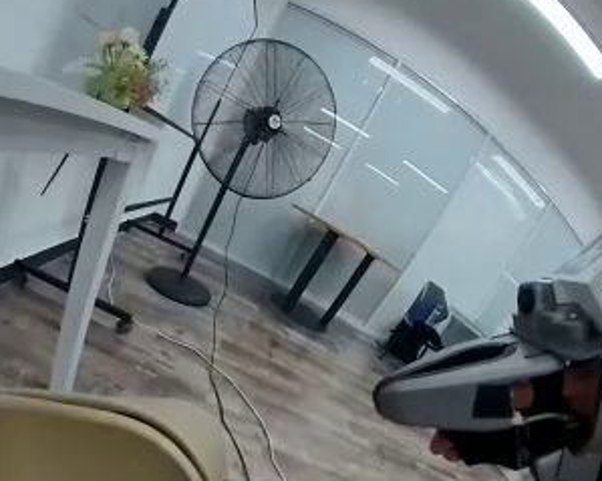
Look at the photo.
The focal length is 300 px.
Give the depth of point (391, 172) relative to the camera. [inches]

Roughly 122.2 in.

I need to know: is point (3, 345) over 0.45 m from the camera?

Yes.

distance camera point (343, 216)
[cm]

About 310.8 cm.

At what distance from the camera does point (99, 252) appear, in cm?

Looks like 53.5 cm.

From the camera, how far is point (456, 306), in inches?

Looks like 136.3 in.

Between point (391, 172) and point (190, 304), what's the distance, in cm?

Roughly 234.1 cm in a straight line.

